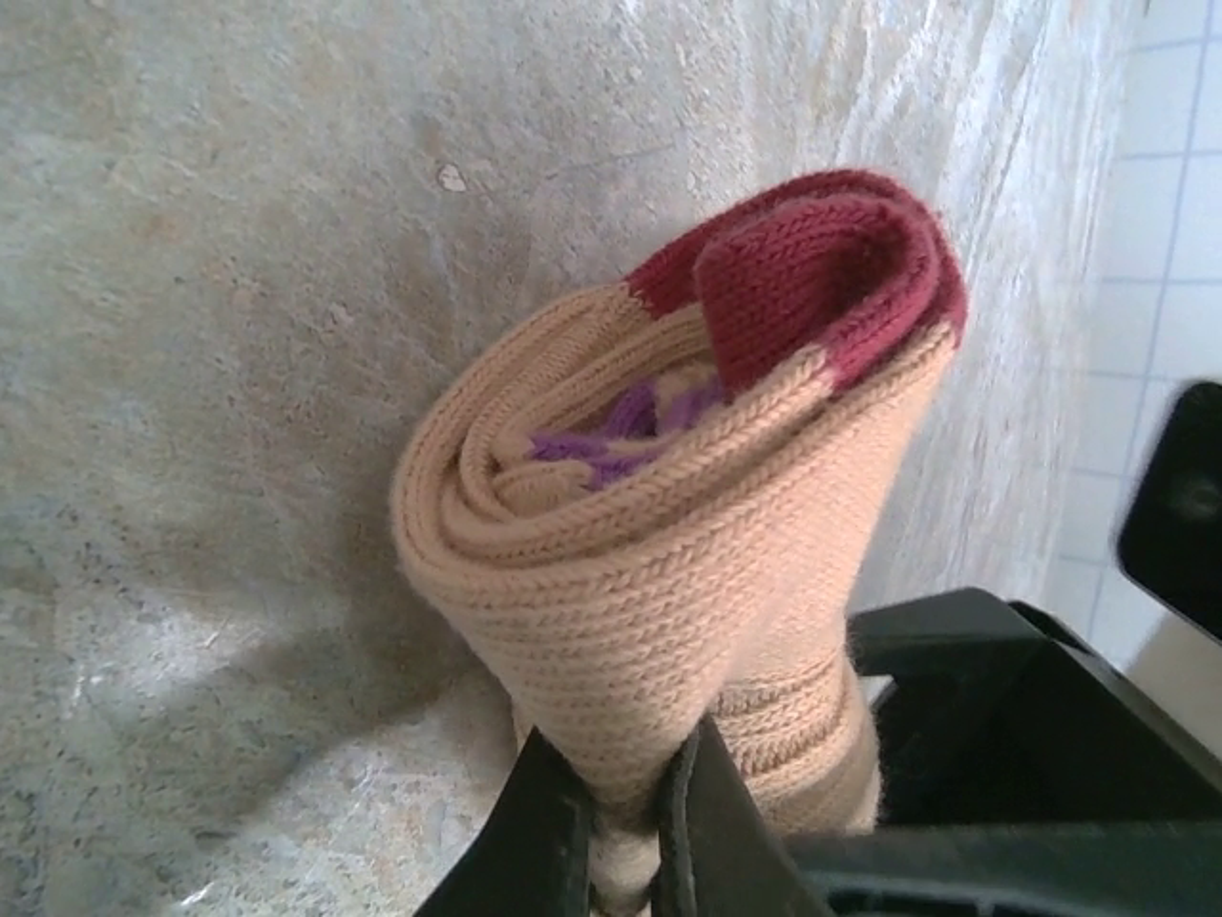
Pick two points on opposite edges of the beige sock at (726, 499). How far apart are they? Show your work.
Real size ≈ 8.0 cm
Edge pixels: (612, 287), (879, 783)
Apparent size = √((879 - 612)² + (783 - 287)²) = 563 px
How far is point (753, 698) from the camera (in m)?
0.090
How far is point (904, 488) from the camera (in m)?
0.233
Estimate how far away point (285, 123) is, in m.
0.076
